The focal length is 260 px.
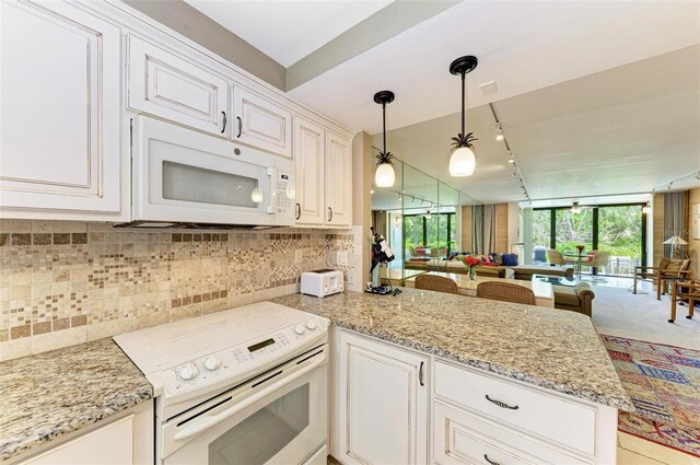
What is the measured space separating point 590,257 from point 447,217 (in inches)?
172

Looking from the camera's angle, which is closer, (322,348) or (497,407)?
(497,407)

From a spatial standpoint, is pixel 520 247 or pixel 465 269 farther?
pixel 520 247

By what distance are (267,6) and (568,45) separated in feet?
4.59

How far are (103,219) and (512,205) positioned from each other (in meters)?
10.2

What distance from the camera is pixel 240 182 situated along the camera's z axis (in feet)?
4.46

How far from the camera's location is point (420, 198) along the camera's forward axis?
6.11 meters

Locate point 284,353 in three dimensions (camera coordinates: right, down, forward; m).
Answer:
(-0.30, 0.55, 1.21)

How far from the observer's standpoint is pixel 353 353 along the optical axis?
1.46 metres

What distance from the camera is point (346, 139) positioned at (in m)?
2.18

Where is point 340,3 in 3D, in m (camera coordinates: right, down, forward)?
(-0.04, -1.06, 1.23)

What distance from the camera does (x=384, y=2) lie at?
3.92 feet

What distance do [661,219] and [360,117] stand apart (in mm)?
9738

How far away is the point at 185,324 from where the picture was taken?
55.2 inches

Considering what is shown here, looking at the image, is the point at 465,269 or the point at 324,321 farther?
the point at 465,269

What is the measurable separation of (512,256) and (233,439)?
774 centimetres

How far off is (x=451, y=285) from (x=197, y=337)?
2192 mm

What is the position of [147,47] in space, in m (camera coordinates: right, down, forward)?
(-0.85, -0.78, 1.11)

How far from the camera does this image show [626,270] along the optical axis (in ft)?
28.0

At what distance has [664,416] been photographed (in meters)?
2.00

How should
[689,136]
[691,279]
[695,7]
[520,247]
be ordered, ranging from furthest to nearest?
[520,247] → [691,279] → [689,136] → [695,7]

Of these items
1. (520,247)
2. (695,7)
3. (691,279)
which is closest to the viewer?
(695,7)

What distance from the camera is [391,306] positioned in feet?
5.79
